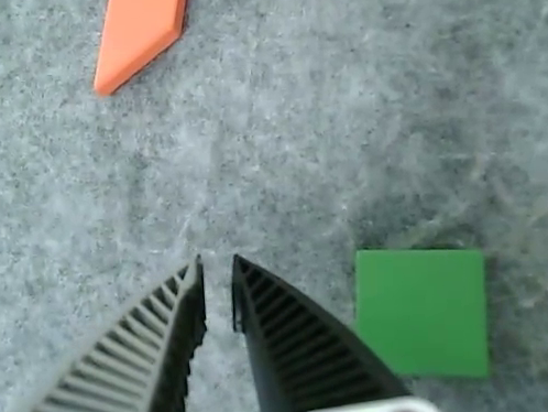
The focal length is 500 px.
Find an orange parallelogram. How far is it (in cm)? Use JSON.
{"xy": [143, 7], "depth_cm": 16.6}
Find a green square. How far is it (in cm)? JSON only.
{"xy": [423, 311], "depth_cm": 13.8}
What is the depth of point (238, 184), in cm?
16.5
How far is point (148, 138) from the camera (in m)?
0.172
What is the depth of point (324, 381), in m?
0.087
